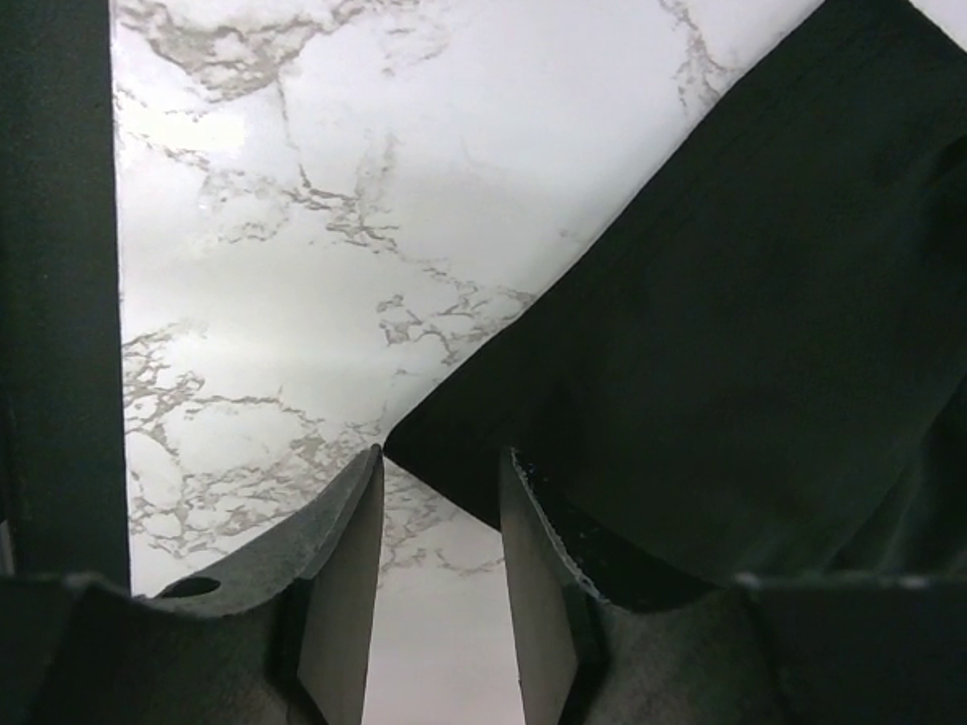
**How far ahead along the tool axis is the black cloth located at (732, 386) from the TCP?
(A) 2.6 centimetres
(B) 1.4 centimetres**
(A)

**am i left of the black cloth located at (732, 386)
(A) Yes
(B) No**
(A)

